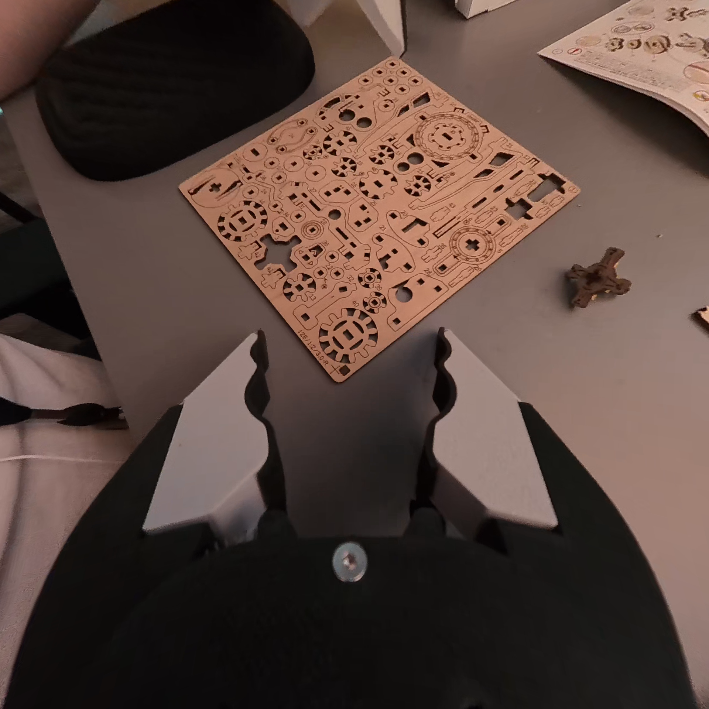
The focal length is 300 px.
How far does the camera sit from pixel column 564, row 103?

0.197 m

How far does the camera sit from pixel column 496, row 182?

0.178 m

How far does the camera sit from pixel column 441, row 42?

0.221 m

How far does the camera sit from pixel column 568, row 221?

0.171 m

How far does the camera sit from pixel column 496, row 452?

0.074 m

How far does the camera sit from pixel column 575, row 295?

0.157 m

